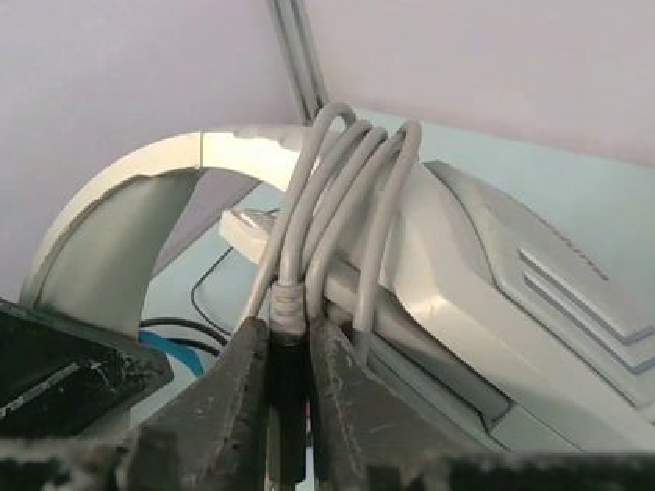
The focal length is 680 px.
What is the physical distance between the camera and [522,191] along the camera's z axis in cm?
67.7

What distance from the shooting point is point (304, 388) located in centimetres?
13.3

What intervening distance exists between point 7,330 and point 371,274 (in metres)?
0.126

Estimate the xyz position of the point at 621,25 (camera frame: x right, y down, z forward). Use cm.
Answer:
(25.6, -19.2, 60.2)

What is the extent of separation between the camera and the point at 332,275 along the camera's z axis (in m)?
0.144

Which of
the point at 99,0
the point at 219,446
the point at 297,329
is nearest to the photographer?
the point at 219,446

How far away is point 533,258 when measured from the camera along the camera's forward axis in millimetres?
153

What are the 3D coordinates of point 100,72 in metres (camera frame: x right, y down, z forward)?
(-0.231, -0.176, 0.674)

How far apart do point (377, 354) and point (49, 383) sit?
12.3cm

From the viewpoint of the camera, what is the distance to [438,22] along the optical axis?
71.9 centimetres

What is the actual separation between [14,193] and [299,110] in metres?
0.406

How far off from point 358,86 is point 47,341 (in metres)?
0.693

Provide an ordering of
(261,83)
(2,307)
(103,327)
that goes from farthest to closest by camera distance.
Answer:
(261,83) → (103,327) → (2,307)

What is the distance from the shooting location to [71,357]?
217mm

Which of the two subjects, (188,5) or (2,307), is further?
(188,5)

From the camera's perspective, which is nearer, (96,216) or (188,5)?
(96,216)

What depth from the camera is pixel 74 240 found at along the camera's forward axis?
0.208 meters

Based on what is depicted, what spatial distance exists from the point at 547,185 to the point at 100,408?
549 millimetres

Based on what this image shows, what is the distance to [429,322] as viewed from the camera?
0.138 meters

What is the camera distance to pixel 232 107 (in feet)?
2.702

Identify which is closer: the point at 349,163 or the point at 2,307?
the point at 349,163

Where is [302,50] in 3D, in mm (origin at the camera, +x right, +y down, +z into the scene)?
(-33, -247, 858)

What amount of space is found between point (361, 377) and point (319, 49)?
2.608 feet
